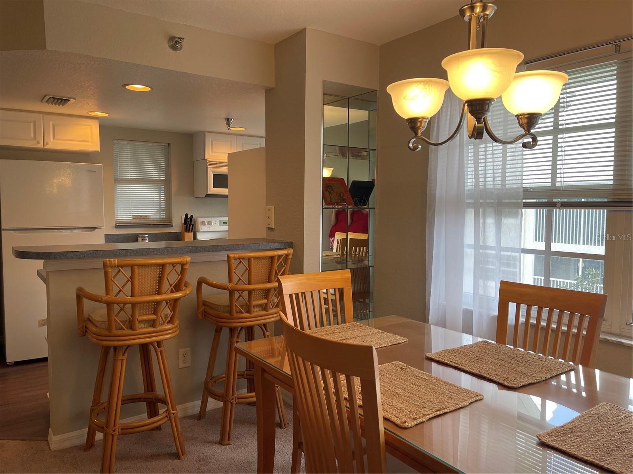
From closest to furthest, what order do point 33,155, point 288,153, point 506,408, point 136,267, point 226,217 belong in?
point 506,408, point 136,267, point 288,153, point 33,155, point 226,217

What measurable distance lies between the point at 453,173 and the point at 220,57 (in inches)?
63.6

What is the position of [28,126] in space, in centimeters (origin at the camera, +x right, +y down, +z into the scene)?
(-249, -95, 390)

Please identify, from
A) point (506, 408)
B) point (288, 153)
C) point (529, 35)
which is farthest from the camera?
point (288, 153)

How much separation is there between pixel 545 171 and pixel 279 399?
191 cm

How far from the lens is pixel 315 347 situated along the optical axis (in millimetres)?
1036

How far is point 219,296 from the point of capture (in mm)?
2691

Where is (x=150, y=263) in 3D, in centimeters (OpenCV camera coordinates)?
(-74, 12, 202)

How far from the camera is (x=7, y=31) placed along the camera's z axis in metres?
2.32

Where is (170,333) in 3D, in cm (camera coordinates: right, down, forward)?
(-71, 47, 221)

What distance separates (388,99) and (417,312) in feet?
4.87

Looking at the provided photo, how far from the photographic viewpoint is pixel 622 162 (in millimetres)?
2025

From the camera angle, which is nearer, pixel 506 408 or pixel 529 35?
pixel 506 408

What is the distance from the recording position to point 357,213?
3219mm

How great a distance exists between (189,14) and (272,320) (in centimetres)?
180

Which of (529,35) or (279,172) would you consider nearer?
(529,35)

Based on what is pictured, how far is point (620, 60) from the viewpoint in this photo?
79.4 inches

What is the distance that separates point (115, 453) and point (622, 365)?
2.47m

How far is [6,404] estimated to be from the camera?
2996 millimetres

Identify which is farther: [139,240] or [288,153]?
[139,240]

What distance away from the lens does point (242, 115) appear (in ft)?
13.6

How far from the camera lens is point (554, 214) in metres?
2.32

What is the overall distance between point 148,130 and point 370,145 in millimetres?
3045
